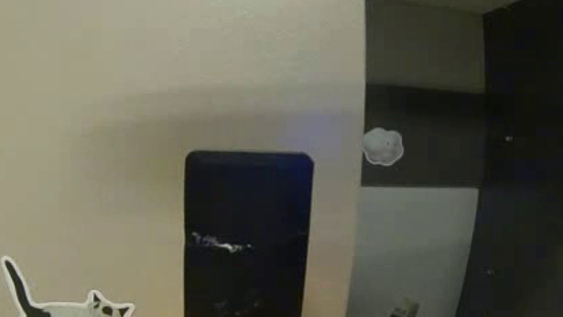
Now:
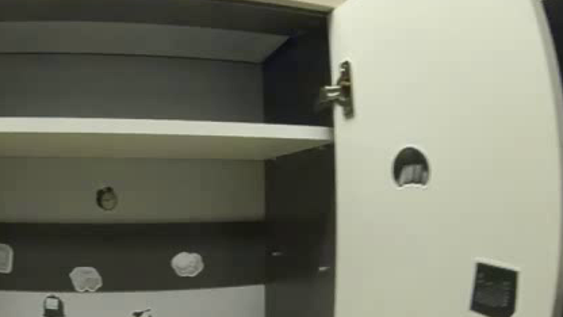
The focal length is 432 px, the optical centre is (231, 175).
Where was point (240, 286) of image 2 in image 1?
[441, 188]
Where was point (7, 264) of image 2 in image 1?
hidden
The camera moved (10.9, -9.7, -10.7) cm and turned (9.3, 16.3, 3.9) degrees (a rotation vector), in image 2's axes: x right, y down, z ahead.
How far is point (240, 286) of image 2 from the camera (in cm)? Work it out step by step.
In image 1: (441, 188)
Lens distortion: too large to triangulate
Depth by eye ≈ 61.7 cm
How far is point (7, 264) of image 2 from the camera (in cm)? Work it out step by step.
In image 1: hidden, so can't triangulate
Depth by eye ≈ 52.5 cm
